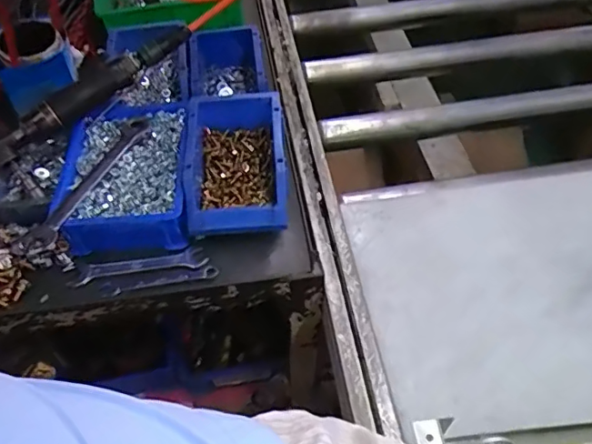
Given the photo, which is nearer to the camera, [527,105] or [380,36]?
[527,105]

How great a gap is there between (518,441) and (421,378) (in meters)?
0.10

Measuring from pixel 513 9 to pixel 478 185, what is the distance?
0.54m

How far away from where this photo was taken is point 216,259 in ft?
1.96

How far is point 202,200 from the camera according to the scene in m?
0.61

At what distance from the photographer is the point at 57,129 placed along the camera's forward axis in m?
0.64

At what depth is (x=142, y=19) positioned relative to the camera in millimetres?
780

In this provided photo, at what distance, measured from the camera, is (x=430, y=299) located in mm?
573

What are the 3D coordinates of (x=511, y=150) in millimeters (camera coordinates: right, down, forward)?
(488, -162, 1230)

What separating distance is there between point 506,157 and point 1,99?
3.291ft

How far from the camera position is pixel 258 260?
1.957 ft

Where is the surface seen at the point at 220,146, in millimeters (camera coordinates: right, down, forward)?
(-95, -95, 663)

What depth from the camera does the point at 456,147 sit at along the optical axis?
102.1 cm

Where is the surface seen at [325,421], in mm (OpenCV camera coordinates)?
(15, 102, 273)

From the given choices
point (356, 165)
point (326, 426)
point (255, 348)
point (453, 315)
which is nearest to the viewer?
point (326, 426)

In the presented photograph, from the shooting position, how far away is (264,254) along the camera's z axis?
0.60m

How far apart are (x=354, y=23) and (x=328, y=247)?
0.52 m

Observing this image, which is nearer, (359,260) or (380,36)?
(359,260)

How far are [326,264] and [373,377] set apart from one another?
13.2cm

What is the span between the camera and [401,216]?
25.64 inches

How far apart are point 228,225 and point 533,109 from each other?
0.50 metres

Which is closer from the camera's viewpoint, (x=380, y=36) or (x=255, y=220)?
(x=255, y=220)

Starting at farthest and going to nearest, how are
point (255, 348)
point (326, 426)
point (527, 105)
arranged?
1. point (255, 348)
2. point (527, 105)
3. point (326, 426)
